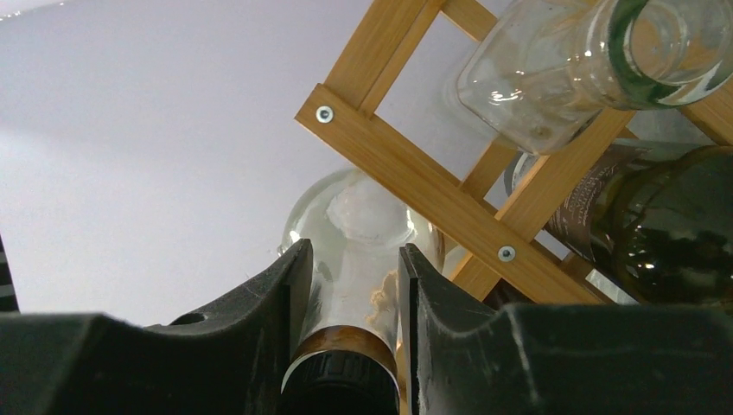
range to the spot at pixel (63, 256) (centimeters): 59
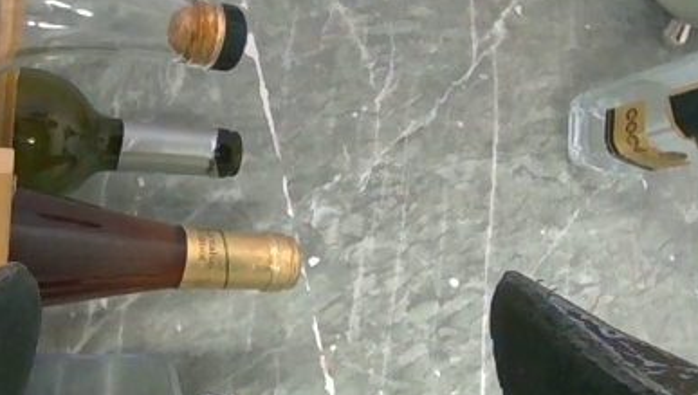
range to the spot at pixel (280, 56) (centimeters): 58
